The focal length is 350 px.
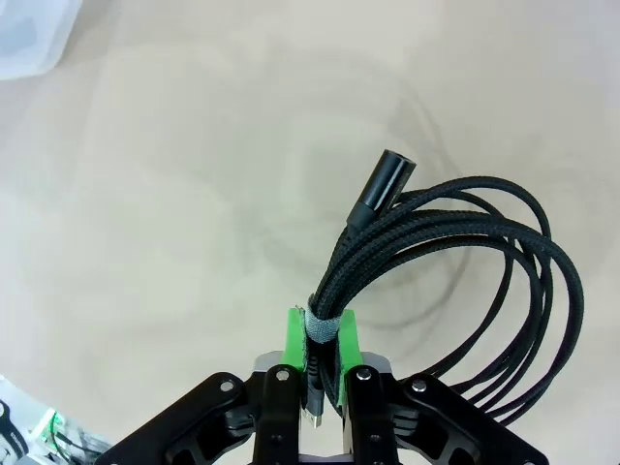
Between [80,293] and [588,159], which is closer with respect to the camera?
[588,159]

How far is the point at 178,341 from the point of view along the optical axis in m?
0.245

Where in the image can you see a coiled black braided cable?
(455, 263)

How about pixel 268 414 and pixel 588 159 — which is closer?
pixel 268 414

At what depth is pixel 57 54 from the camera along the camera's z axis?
0.180m

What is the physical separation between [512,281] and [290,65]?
20.0 cm

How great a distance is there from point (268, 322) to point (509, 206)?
0.579ft

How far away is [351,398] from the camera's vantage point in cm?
9.6

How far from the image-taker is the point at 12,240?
231 mm

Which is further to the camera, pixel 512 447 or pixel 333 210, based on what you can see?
pixel 333 210

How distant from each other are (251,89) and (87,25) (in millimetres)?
138

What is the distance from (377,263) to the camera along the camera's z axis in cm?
12.7

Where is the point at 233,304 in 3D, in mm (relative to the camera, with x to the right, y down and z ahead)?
(-53, 44, 231)

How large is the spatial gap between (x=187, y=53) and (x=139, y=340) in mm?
213

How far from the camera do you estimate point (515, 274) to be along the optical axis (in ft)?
0.696

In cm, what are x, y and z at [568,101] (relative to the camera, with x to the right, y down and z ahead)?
(16.7, -9.1, 17.2)

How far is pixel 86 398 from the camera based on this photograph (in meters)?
0.283

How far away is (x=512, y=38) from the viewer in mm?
165
